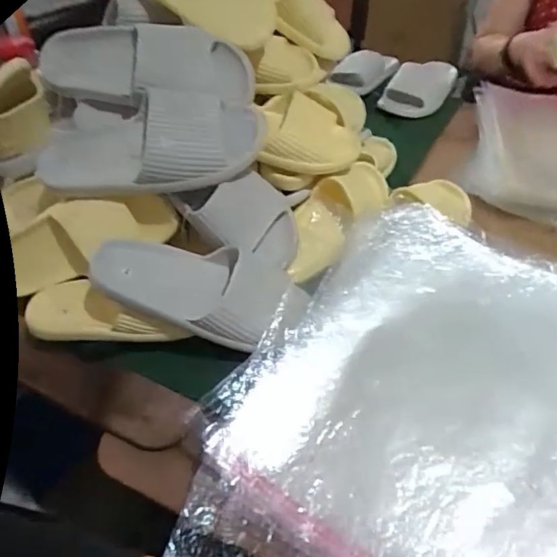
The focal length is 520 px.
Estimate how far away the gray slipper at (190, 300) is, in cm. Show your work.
Opposite edges: (100, 246), (273, 316)
Physical span across the view ≈ 22.2 cm
Apparent span = √((273 - 100)² + (316 - 246)²) = 187 px
Depth = focal length · physical span / apparent span = 520 · 22.2 / 187 = 61.7 cm
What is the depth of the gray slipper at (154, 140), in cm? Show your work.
Opposite edges: (45, 147), (263, 138)
Physical span across the view ≈ 27.1 cm
Apparent span = √((263 - 45)² + (147 - 138)²) = 218 px
Depth = focal length · physical span / apparent span = 520 · 27.1 / 218 = 64.6 cm
